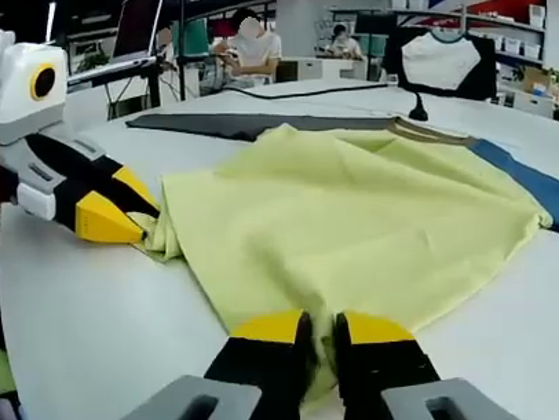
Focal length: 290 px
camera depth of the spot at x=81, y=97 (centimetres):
151
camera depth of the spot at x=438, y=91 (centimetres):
82
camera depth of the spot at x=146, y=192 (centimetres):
21
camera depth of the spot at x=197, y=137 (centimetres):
39
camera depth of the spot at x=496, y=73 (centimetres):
74
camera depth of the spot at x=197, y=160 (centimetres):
31
